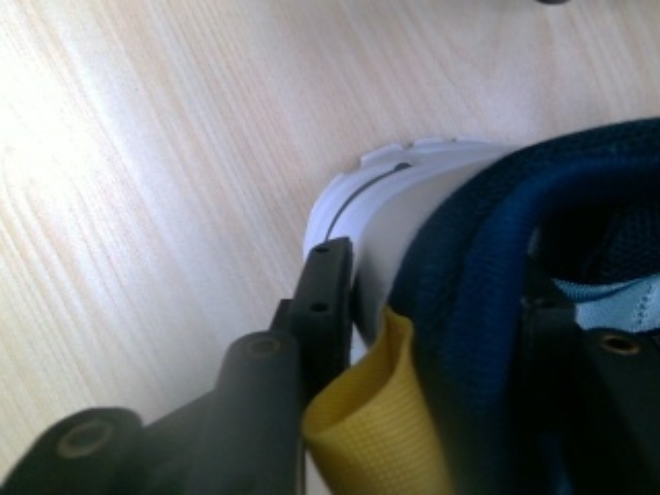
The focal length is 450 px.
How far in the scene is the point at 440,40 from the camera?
5.78 inches

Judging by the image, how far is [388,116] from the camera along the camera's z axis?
0.500ft

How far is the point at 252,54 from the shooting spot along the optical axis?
0.16 meters

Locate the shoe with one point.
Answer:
[599,207]

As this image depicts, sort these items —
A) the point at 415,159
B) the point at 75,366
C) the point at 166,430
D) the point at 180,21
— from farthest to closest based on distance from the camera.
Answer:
the point at 75,366 > the point at 180,21 > the point at 415,159 > the point at 166,430

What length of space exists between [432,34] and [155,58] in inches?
3.76

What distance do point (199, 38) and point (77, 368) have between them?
131 mm

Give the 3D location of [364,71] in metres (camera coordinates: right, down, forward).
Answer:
(0.012, -0.060, 0.152)

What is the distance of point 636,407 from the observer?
0.05 metres

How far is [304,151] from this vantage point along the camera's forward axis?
15.8cm

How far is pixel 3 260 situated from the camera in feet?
0.59

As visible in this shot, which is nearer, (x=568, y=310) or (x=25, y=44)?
(x=568, y=310)

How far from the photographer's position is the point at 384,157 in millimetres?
151

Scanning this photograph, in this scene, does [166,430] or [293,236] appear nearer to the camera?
[166,430]

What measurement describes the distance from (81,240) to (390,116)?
0.399ft

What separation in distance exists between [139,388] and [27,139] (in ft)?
0.33

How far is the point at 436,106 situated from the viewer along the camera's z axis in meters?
0.15

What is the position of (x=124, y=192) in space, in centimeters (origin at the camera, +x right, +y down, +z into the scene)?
(-7.4, -2.0, 16.9)
